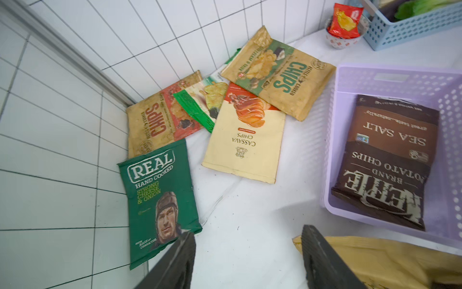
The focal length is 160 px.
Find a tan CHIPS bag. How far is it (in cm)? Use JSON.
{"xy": [278, 72], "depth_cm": 47.9}
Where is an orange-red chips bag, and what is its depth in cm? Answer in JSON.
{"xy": [347, 14], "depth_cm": 46.9}
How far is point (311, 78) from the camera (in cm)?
45.4
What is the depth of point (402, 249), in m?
0.222
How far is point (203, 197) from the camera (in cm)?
41.4
